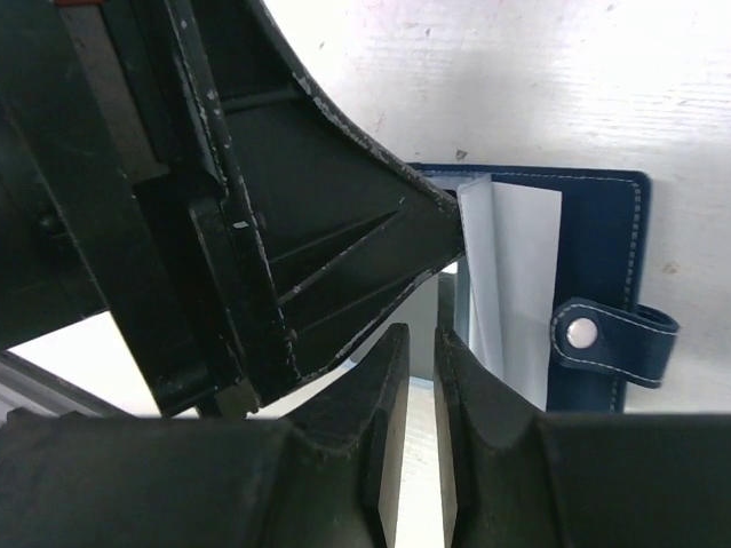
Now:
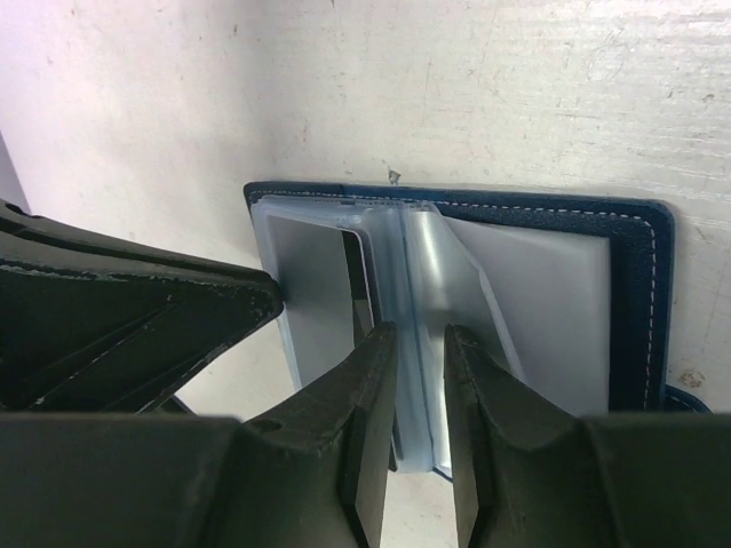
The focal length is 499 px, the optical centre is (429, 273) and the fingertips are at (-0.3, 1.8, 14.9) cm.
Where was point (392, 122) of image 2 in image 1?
[465, 116]
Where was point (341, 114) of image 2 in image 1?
[420, 111]
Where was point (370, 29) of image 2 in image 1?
[457, 52]
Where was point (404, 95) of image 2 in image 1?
[478, 97]
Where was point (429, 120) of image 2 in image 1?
[497, 114]
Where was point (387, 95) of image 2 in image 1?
[463, 97]
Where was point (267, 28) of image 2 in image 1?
[359, 46]
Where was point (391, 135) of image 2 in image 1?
[463, 125]
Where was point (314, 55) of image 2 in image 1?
[401, 68]
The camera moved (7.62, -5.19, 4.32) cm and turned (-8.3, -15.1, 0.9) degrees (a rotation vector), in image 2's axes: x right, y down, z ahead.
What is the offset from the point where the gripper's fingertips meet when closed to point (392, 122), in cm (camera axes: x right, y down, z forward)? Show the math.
Same point in image 1: (465, 116)
Lens distortion: small
With the camera's turn undone = (465, 116) rotated by (8.3, 15.1, -0.9) degrees = (606, 18)
Shift in x = 606 - 392 = 214 px
Pixels from centre = 606 - 429 = 177 px
Depth = (focal length * move right - pixels from centre * move ahead) / shift = (499 * 7.62 - 177 * 4.32) / 214 = (3802.38 - 764.64) / 214 = 3037.74 / 214 = 14.2 cm
Right of the camera = (x - centre x) * depth / focal length = (392 - 429) * 14.2 / 499 = -1.1 cm
Down from the camera = (y - centre y) * depth / focal length = (122 - 273) * 14.2 / 499 = -4.3 cm
Offset = (right, down, depth) - fingertips = (-1.1, -4.3, 14.2) - (-0.3, 1.8, 14.9) = (-0.8, -6.1, -0.7) cm
Would the fingertips close on that exact spot? no
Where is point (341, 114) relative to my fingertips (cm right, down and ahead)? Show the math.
Same point in image 1: (420, 111)
Lens distortion: small
With the camera's turn undone = (420, 111) rotated by (8.3, 15.1, -0.9) degrees = (554, 19)
Shift in x = 554 - 341 = 213 px
Pixels from centre = 554 - 429 = 125 px
Depth = (focal length * move right - pixels from centre * move ahead) / shift = (499 * 7.62 - 125 * 4.32) / 213 = (3802.38 - 540) / 213 = 3262.38 / 213 = 15.3 cm
Right of the camera = (x - centre x) * depth / focal length = (341 - 429) * 15.3 / 499 = -2.7 cm
Down from the camera = (y - centre y) * depth / focal length = (114 - 273) * 15.3 / 499 = -4.9 cm
Offset = (right, down, depth) - fingertips = (-2.7, -4.9, 15.3) - (-0.3, 1.8, 14.9) = (-2.4, -6.7, 0.4) cm
Would the fingertips close on that exact spot? no
